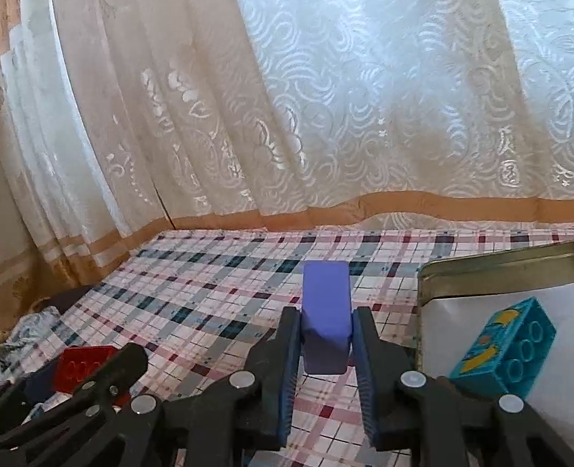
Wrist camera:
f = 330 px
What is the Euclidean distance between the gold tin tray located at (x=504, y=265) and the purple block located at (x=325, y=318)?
172 mm
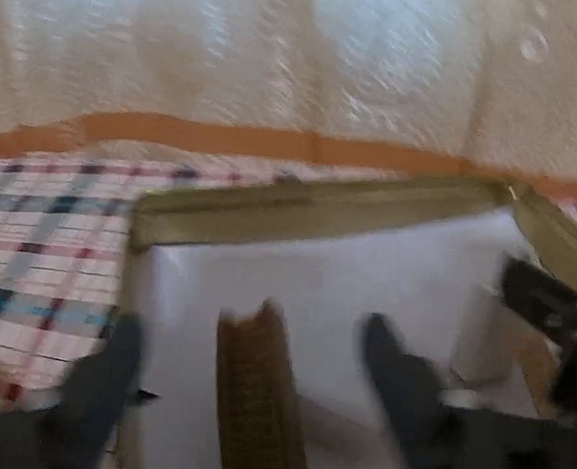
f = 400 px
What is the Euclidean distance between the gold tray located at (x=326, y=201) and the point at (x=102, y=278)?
144 mm
